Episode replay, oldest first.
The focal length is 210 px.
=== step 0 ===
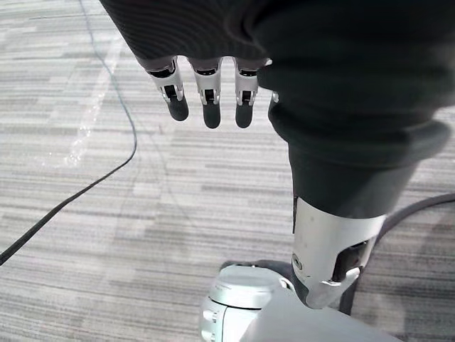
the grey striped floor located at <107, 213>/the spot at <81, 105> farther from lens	The spot at <81, 105>
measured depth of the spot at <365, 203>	0.07 m
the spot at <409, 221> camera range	0.59 m
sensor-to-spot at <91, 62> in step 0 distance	0.87 m
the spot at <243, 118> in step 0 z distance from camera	0.21 m
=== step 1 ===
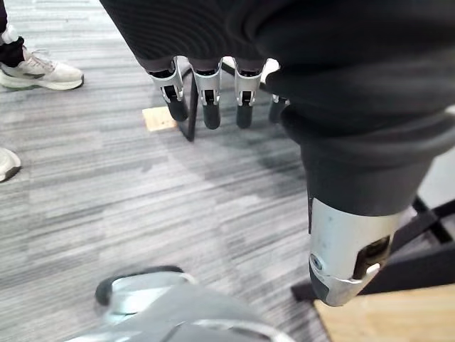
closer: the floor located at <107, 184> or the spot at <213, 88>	The spot at <213, 88>
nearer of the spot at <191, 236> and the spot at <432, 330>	The spot at <432, 330>
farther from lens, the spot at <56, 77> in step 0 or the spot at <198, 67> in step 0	The spot at <56, 77> in step 0
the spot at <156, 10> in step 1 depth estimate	0.07 m
